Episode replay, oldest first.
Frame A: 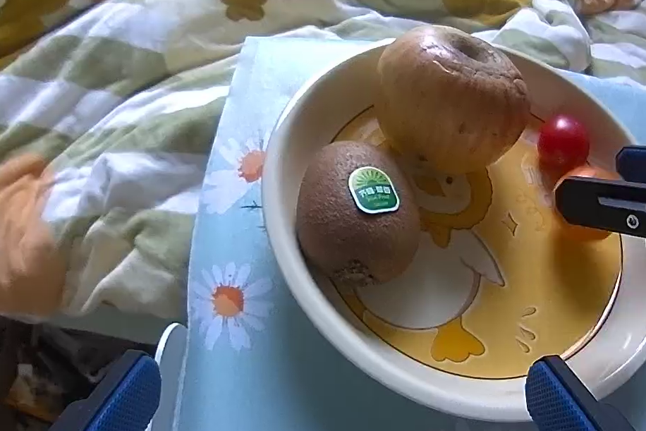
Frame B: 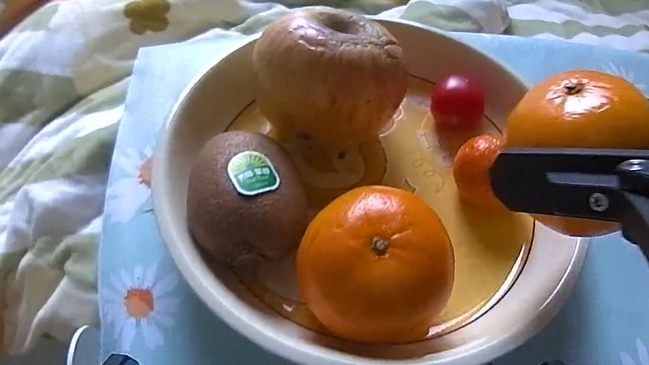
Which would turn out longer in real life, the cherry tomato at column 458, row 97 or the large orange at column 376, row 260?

large orange

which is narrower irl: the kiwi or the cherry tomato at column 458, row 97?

cherry tomato

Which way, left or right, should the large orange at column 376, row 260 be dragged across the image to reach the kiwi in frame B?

left

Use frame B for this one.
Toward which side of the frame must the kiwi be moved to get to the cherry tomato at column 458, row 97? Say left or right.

right

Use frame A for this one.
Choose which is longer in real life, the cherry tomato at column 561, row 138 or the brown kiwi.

brown kiwi

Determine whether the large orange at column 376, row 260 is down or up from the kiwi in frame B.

down

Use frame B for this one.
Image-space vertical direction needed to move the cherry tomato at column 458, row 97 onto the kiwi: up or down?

down

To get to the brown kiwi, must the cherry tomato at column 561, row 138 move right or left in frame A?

left

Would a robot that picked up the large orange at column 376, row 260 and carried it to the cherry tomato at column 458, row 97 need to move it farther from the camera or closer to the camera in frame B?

farther

